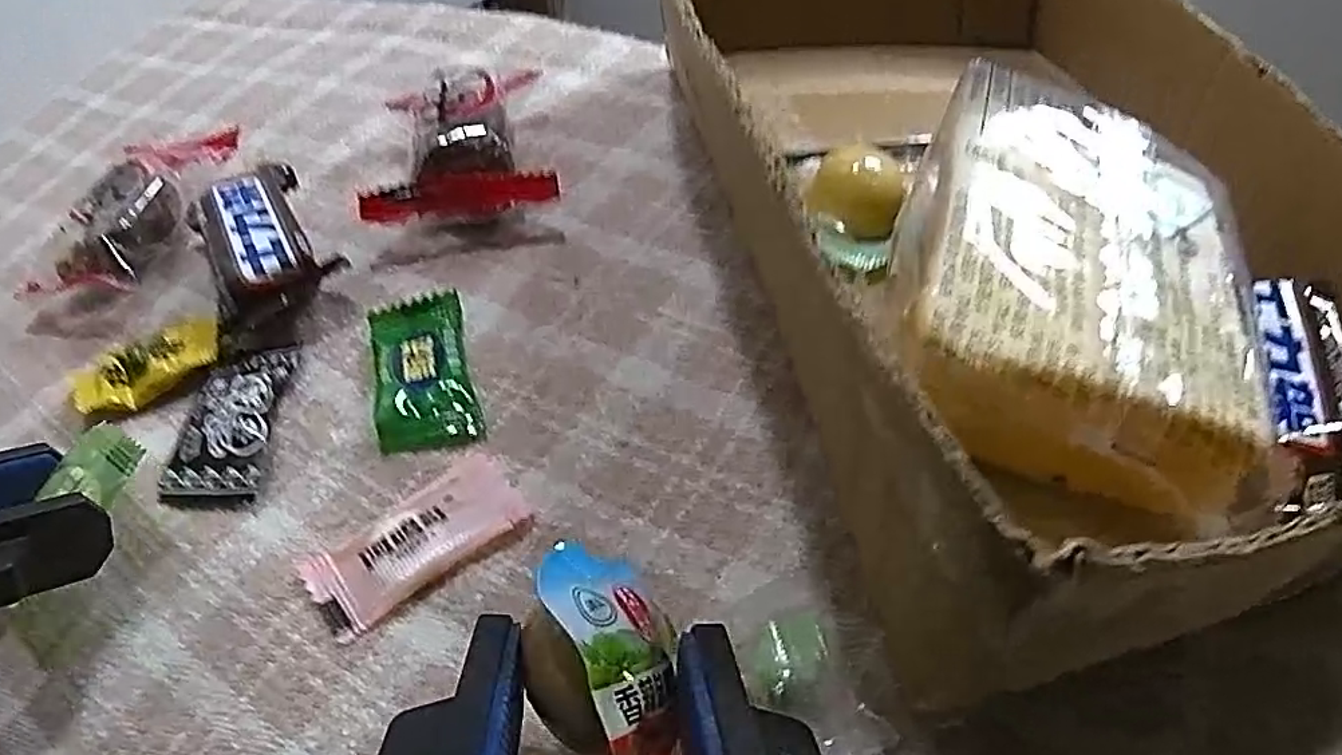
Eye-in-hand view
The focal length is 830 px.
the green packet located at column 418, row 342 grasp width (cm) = 2.2
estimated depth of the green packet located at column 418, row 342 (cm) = 19.8
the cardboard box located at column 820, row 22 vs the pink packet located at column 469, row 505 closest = pink packet
